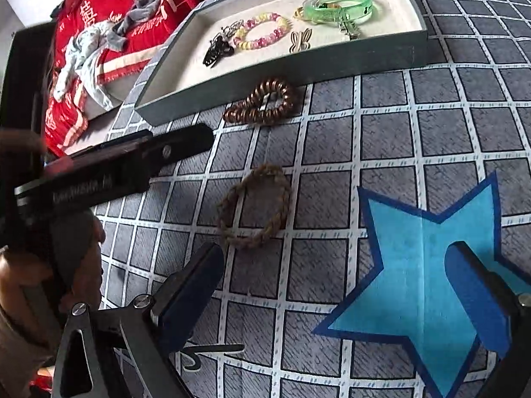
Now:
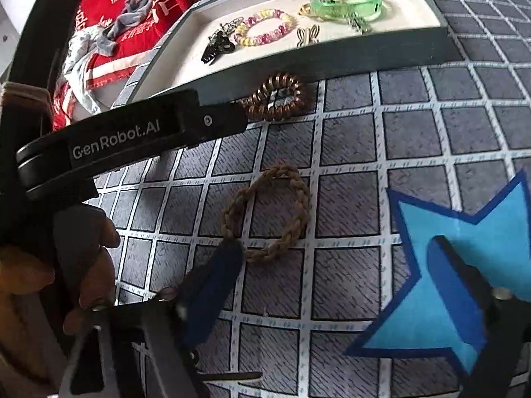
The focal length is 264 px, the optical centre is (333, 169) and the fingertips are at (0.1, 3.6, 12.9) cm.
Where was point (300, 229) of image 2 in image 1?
[280, 221]
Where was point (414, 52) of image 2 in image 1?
[395, 56]
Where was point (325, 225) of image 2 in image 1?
[302, 218]
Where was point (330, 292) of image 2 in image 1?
[303, 277]
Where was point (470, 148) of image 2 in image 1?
[441, 150]
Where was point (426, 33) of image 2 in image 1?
[408, 38]
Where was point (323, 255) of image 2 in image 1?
[299, 245]
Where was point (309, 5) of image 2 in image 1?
[303, 9]
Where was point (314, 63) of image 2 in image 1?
[302, 68]
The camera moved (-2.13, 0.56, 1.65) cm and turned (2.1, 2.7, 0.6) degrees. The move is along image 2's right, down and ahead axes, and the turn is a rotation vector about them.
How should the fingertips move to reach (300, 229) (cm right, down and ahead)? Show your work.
Same point in image 1: (280, 221)
Lens distortion: small
With the camera's turn undone = (280, 221) rotated by (-2.1, -2.7, -0.6) degrees = (267, 232)
Parallax in x = 267 - 300 = -33 px
Pixels from centre = 267 - 333 = -66 px
Depth = (focal length · move right - pixels from centre · move ahead) / parallax = (264 · (-2.13) - (-66) · 1.65) / (-33) = (-562.32 - (-108.9)) / (-33) = -453.42 / (-33) = 13.7 cm
Right of the camera = (x - centre x) · depth / focal length = (300 - 333) · 13.7 / 264 = -1.7 cm
Down from the camera = (y - centre y) · depth / focal length = (229 - 169) · 13.7 / 264 = 3.1 cm
Offset = (right, down, depth) - fingertips = (-1.7, 3.1, 13.7) - (0.1, 3.6, 12.9) = (-1.8, -0.5, 0.8) cm
Between the fingers? maybe
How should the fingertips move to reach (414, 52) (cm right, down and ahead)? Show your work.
Same point in image 1: (395, 56)
Lens distortion: too large to triangulate
Depth by eye ≈ 17.1 cm
Right of the camera ≈ 5.9 cm
Down from the camera ≈ -8.5 cm
Offset = (right, down, depth) - fingertips = (5.9, -8.5, 17.1) - (0.1, 3.6, 12.9) = (5.8, -12.1, 4.2) cm
Between the fingers? no
